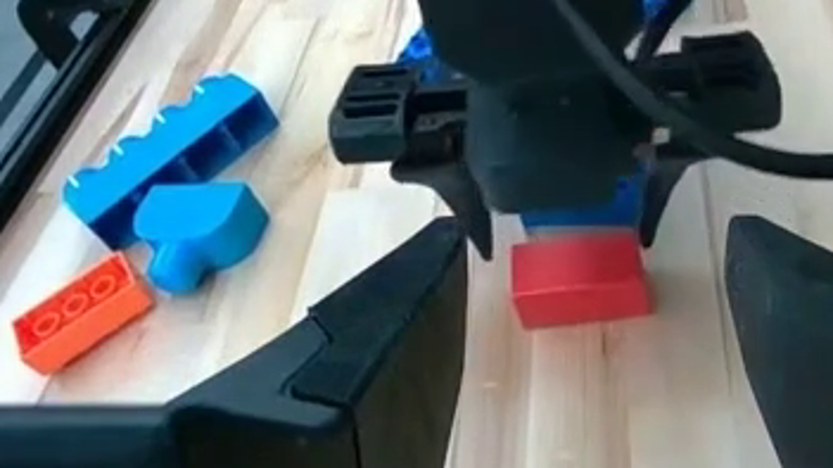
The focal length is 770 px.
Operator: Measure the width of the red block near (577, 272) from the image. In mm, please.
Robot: 41 millimetres
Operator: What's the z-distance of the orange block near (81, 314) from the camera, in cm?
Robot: 40.5 centimetres
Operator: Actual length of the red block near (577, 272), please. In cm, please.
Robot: 6.2 centimetres
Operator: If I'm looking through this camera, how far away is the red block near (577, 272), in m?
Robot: 0.353 metres
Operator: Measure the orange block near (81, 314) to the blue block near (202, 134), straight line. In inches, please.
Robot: 4.9 inches
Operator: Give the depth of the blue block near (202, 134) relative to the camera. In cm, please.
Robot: 47.7 centimetres
